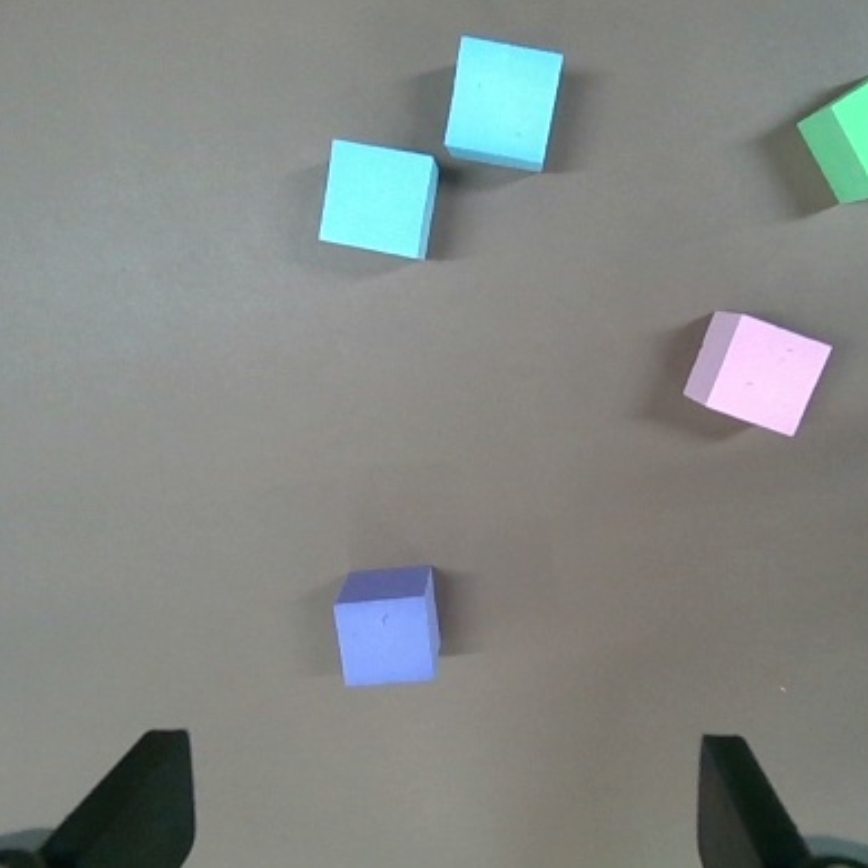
[request] Where does the pink block at 755,372 sit relative to the end effector, in its frame, along all three axes?
A) 6.5 inches right, 3.3 inches down, 14.6 inches forward
B) 6.5 inches right, 3.3 inches up, 14.6 inches forward
C) 6.5 inches left, 3.3 inches down, 14.6 inches forward
D) 6.5 inches left, 3.3 inches up, 14.6 inches forward
[reply] B
[request] Which side would I find the light blue foam cube at 386,610 on relative to my fingers, left or right?
A) right
B) left
[reply] B
[request] How far forward of the tool tip is the light blue foam cube at 386,610, along the tool axis?
A) 15.6 inches
B) 27.8 inches
[reply] A
